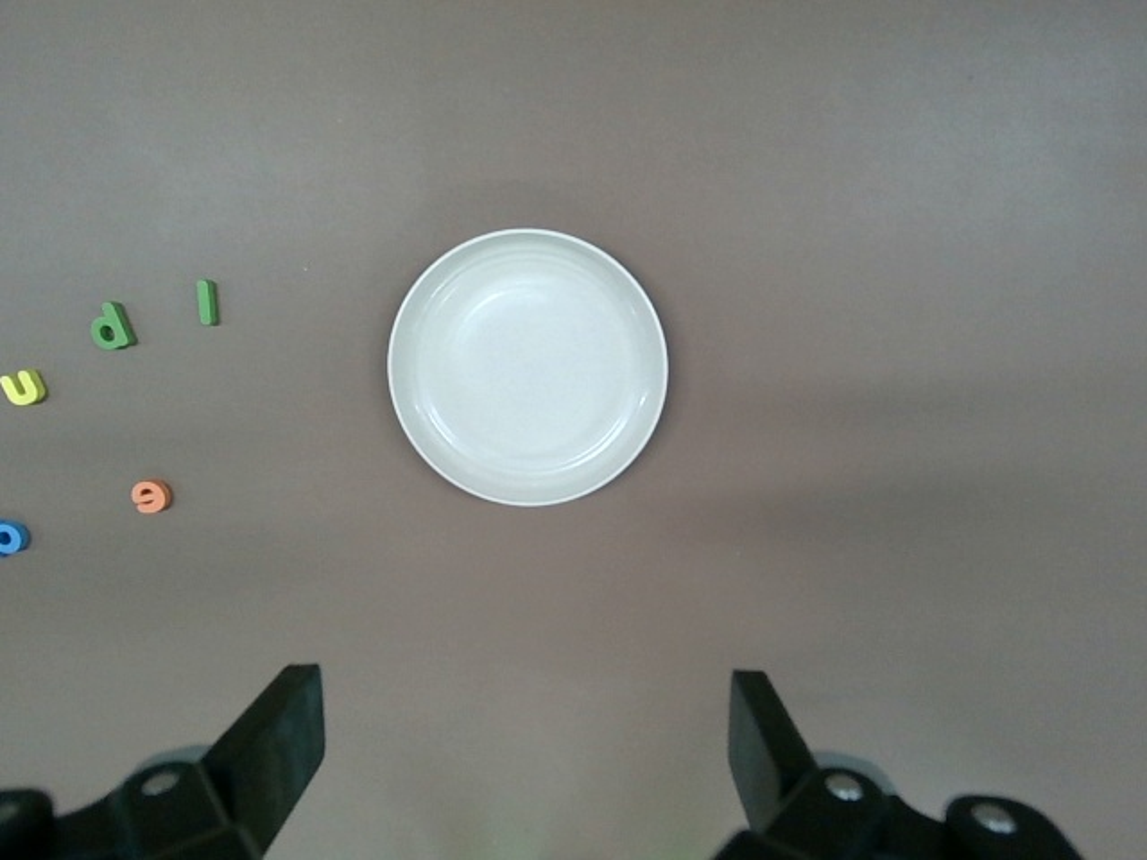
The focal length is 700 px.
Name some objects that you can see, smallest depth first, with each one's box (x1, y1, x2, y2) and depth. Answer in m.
yellow letter u: [0, 369, 47, 407]; 0.510 m
green letter d: [91, 303, 136, 349]; 0.510 m
white plate: [389, 229, 668, 505]; 0.513 m
blue letter o: [0, 520, 30, 557]; 0.540 m

